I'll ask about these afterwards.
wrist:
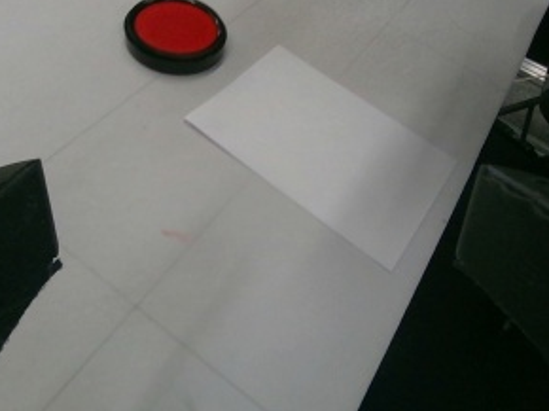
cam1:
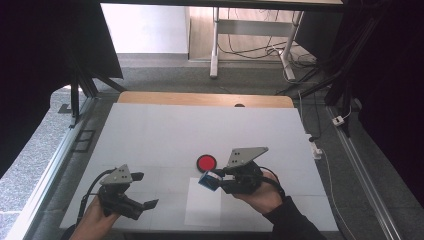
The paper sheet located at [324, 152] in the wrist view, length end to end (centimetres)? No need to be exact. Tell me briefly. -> around 15 centimeters
